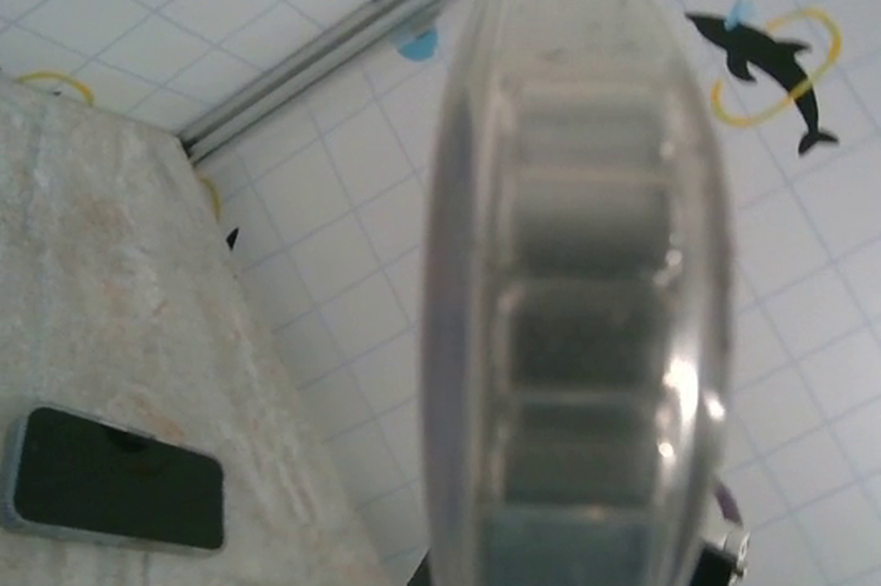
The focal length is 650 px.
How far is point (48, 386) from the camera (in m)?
0.401
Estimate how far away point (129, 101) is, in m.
0.630
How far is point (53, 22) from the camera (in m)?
0.502
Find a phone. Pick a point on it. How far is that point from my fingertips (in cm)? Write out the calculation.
Where the fingertips would meet: at (532, 513), depth ~ 9.6 cm
Phone: at (85, 477), depth ~ 38.0 cm
Ahead = object depth - fingertip depth = 38.0 - 9.6 = 28.4 cm
Right of the fingertips ~ -26.1 cm
Down from the fingertips ~ 7.8 cm
Total distance = sqrt(ahead**2 + right**2 + down**2) = sqrt(28.4**2 + (-26.1)**2 + 7.8**2) = 39.4 cm
